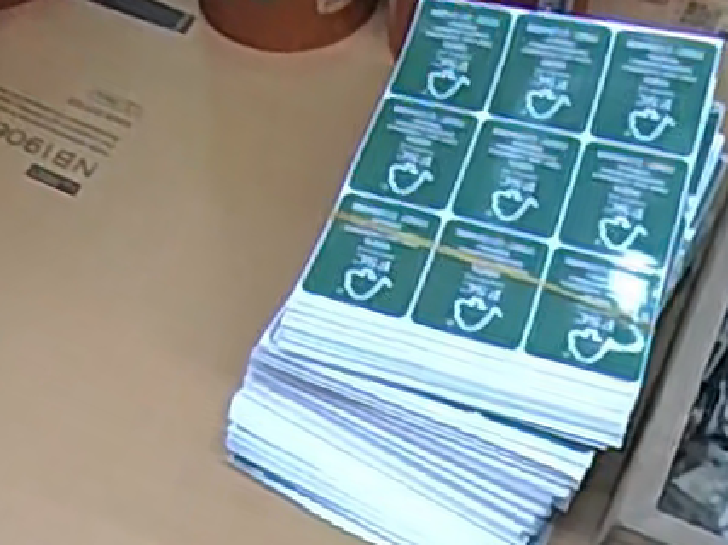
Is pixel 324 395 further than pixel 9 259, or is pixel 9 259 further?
pixel 9 259

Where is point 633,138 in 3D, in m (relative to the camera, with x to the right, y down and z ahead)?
(0.087, -0.044, 0.400)

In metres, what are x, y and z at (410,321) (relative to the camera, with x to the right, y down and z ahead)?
(0.013, 0.014, 0.359)

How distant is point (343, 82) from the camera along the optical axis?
1.631ft

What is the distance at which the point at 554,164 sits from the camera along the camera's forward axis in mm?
395

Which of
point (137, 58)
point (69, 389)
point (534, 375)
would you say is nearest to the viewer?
point (534, 375)

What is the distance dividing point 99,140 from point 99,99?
0.023 metres

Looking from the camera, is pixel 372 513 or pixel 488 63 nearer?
pixel 372 513

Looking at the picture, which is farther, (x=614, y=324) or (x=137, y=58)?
(x=137, y=58)

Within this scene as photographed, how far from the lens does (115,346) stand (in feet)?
1.390

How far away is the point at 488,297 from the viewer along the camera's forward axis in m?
0.364

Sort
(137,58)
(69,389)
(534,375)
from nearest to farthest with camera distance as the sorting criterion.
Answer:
(534,375) → (69,389) → (137,58)

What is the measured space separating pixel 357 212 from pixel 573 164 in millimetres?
72

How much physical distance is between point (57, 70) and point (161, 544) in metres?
0.219

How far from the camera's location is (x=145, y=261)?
444 millimetres

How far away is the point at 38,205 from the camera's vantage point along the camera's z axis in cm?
45.9

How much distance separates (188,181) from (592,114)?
15.8 cm

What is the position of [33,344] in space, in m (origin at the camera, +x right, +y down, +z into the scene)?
(-0.119, 0.026, 0.424)

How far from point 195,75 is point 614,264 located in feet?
0.696

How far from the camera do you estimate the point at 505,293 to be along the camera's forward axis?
0.364 meters

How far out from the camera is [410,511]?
1.223ft

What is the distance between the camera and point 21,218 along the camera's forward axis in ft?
1.490

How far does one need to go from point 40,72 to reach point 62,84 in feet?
0.044
